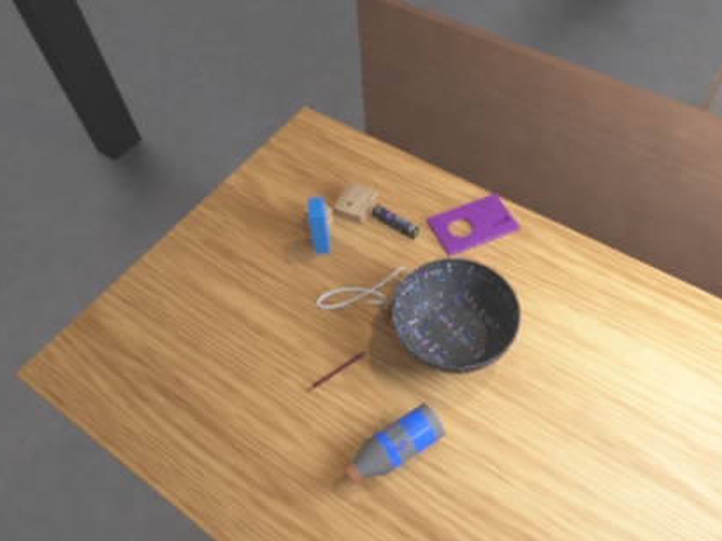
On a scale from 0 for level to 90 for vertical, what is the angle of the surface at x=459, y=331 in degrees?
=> approximately 0°
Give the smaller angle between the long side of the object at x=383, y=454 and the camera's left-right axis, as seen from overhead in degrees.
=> approximately 32°
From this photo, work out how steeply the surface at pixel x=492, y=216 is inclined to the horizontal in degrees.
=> approximately 4°
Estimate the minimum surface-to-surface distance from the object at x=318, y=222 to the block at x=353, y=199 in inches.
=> approximately 1.7 inches
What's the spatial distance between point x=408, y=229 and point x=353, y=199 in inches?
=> approximately 4.7 inches
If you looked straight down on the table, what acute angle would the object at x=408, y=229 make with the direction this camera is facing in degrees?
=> approximately 47°
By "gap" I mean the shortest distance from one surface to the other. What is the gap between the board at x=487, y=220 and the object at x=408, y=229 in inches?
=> approximately 1.0 inches
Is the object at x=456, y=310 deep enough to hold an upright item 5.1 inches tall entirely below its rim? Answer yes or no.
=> no
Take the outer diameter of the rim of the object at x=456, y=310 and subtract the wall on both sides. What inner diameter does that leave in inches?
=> approximately 7.2 inches
